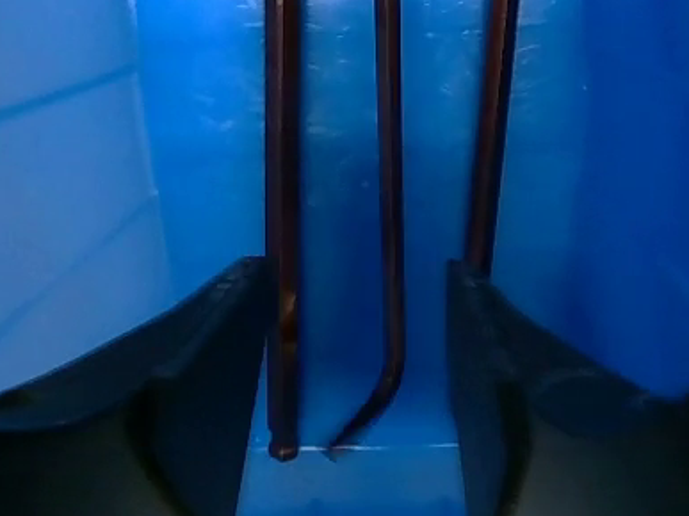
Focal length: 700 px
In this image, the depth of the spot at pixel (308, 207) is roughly 21.1 cm.
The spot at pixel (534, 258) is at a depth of 21.1 cm.
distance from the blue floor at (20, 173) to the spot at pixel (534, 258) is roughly 14.2 cm
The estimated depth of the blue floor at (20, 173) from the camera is 14.8 cm.
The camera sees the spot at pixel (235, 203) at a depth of 21.3 cm.
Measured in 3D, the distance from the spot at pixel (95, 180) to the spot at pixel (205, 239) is 4.6 cm.
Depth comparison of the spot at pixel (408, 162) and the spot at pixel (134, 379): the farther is the spot at pixel (408, 162).
